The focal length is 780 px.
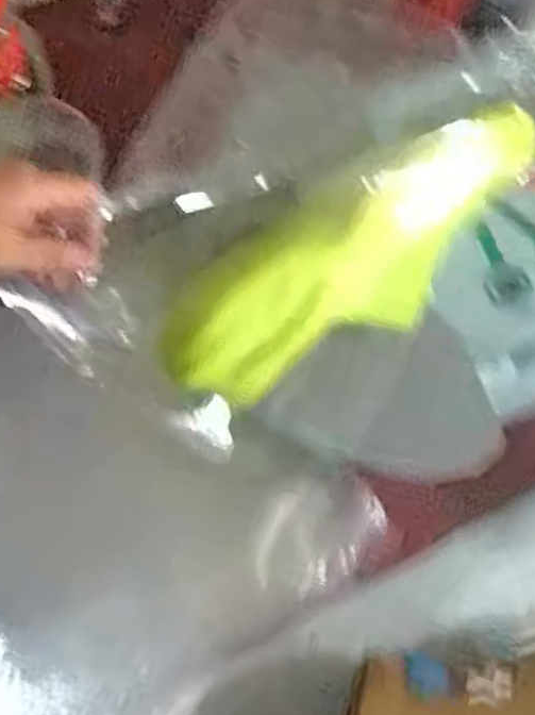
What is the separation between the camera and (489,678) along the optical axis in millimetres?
545

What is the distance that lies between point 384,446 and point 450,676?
6.23 inches

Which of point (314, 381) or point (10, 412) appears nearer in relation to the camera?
point (314, 381)

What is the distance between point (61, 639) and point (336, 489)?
24.0cm

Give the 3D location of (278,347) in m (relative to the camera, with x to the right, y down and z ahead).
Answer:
(0.006, -0.007, 0.482)

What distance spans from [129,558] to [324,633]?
16.1 cm

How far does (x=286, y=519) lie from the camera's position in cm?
62.9

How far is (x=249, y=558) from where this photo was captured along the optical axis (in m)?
0.628

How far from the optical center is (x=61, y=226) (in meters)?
0.426

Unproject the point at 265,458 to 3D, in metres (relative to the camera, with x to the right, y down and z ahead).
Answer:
(-0.002, 0.080, 0.633)

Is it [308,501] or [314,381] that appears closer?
[314,381]

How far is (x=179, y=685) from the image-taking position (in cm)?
60.7

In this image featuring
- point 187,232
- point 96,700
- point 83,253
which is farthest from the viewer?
point 96,700

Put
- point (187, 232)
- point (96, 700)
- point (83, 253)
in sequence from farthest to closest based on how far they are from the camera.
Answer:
1. point (96, 700)
2. point (187, 232)
3. point (83, 253)

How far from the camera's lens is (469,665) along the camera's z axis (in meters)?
0.558

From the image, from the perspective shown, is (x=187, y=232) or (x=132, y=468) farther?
(x=132, y=468)

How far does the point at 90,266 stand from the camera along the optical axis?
0.448 metres

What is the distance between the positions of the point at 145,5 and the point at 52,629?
56.6 centimetres

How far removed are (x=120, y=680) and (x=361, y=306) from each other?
1.106 feet

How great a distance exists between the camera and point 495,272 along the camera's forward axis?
0.631 meters

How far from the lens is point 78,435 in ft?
2.081

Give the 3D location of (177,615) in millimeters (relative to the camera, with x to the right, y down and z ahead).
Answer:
(-71, 198, 619)

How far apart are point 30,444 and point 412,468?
30.1 centimetres
